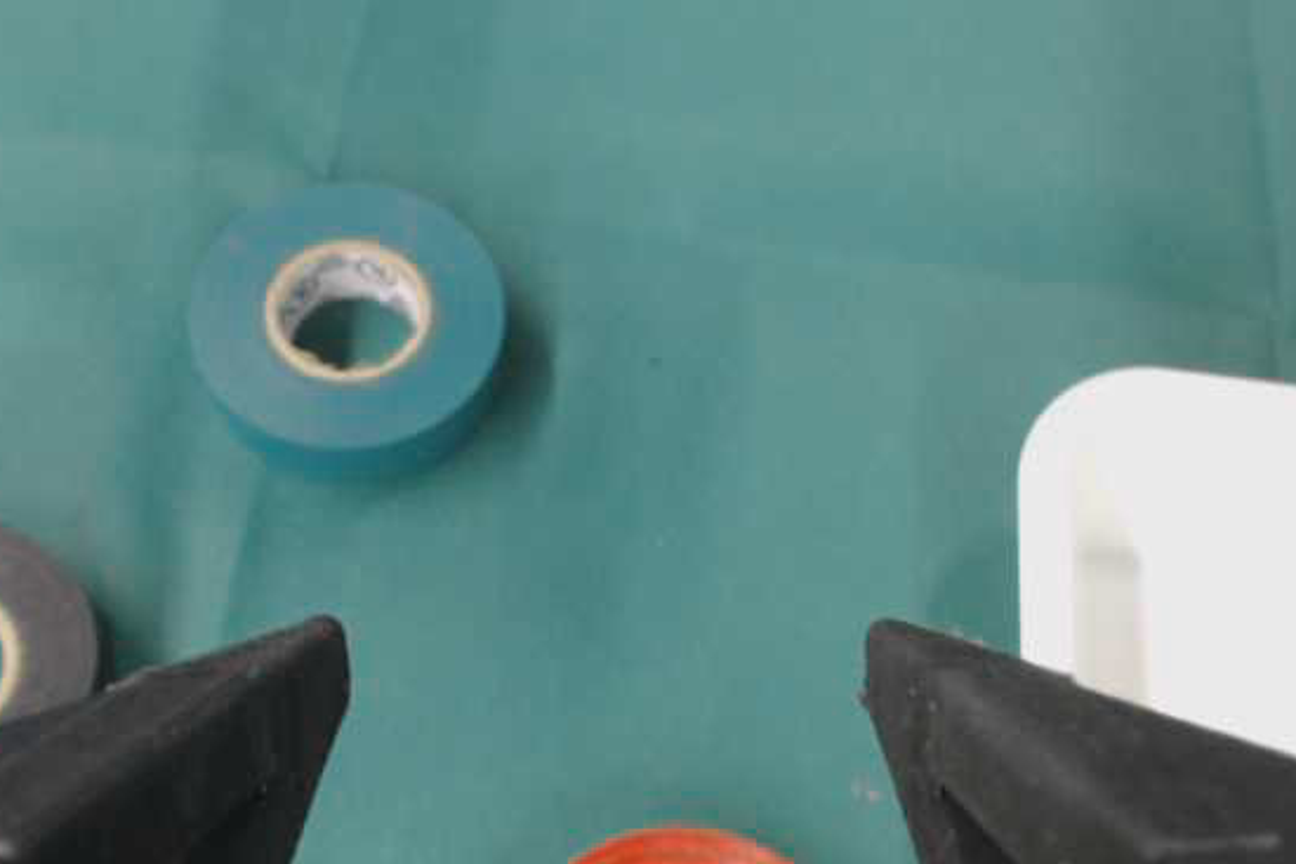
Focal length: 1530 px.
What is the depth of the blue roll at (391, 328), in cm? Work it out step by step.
Physical size ≈ 6.7 cm
Edges: (189, 328), (503, 328)
Apparent size = 503 − 189 = 314 px
Depth = focal length × physical size / apparent size = 1530 × 6.7 / 314 = 32.6 cm
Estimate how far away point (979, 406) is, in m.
0.358
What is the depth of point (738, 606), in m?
0.333
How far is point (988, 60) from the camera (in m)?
0.399
